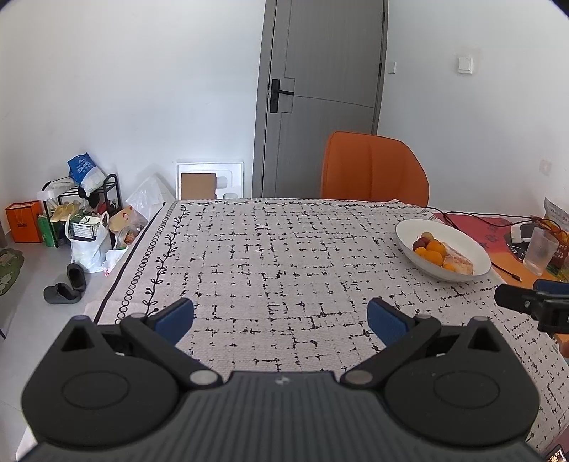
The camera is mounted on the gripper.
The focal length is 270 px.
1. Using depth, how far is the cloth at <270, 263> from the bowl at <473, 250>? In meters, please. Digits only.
0.409
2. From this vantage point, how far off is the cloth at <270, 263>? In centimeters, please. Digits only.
39.5
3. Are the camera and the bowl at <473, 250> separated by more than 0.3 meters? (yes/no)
Yes.
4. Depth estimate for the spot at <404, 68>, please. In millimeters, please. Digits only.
1327
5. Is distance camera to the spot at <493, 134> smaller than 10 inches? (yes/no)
No.
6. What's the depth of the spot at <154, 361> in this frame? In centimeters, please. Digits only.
6.6
